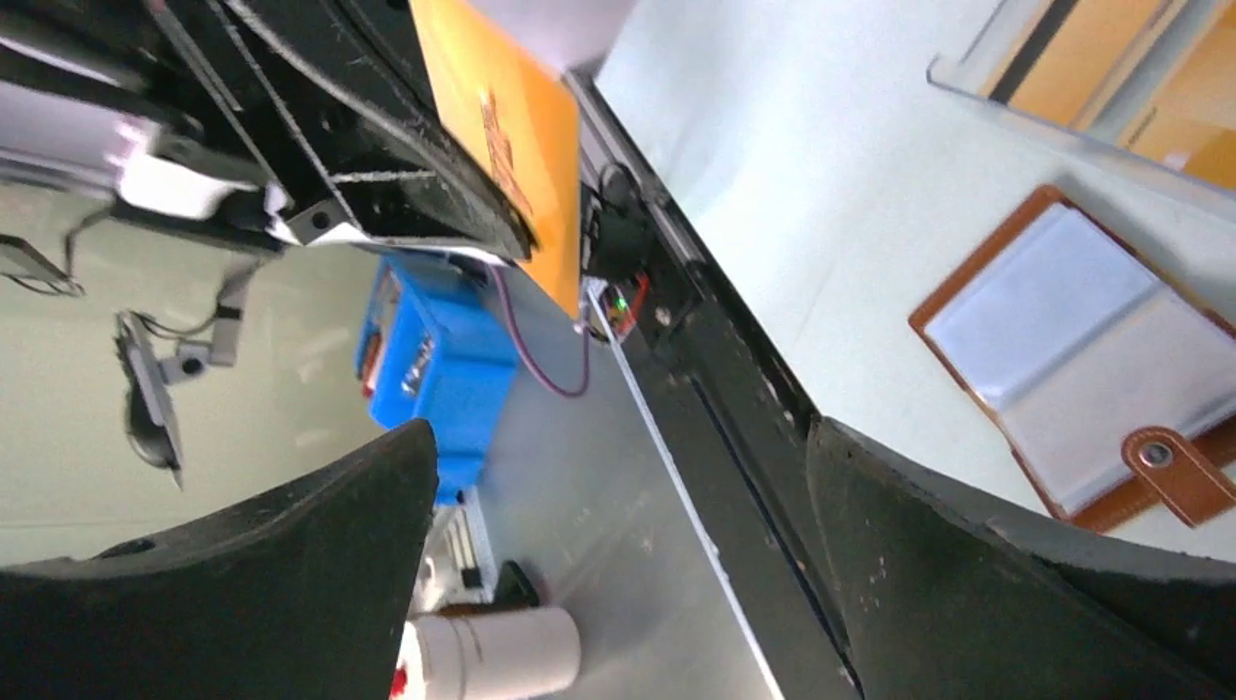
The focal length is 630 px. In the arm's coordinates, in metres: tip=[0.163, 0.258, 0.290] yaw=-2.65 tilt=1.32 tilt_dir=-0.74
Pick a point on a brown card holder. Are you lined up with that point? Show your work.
Brown card holder: pixel (1178, 480)
Spot straight below the gripper: (1043, 472)
Error right in the picture: about 0.054 m
Error up in the picture: about -0.007 m
Picture right, in the arm's axes = (cos(yaw), sin(yaw)) = (cos(-2.65), sin(-2.65)) = (-0.882, -0.472)
Picture up, in the arm's axes = (-sin(yaw), cos(yaw)) = (0.472, -0.882)
Move = error right * picture right + error up * picture up = 0.054 * (-0.882, -0.472) + (-0.007) * (0.472, -0.882) = (-0.051, -0.019) m
Target = tip + move = (0.163, 0.258) + (-0.051, -0.019) = (0.112, 0.239) m
Length of the move = sqrt((-0.051)^2 + (-0.019)^2) = 0.054 m
Lined up (within 0.02 m)? 0.054 >= 0.02, so no
